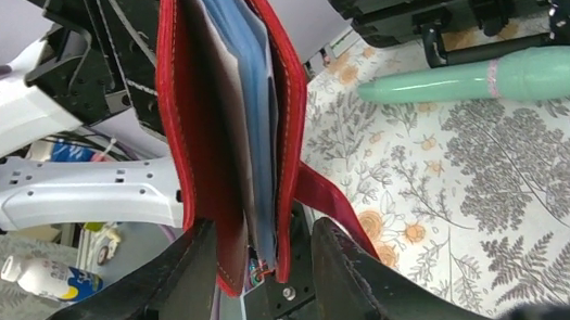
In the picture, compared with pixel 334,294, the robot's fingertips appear higher.
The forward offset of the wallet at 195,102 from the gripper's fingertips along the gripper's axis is 1 centimeter.
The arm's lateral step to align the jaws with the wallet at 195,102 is 2 centimeters to the left.
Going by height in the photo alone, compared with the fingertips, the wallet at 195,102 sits higher.
